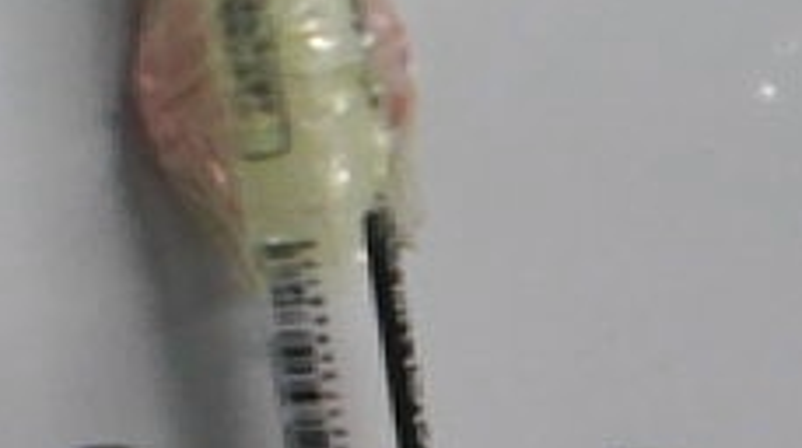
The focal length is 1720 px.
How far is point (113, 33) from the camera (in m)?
0.186
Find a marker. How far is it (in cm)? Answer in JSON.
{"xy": [274, 117], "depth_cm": 16.7}
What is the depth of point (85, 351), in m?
0.188
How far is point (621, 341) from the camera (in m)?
0.211
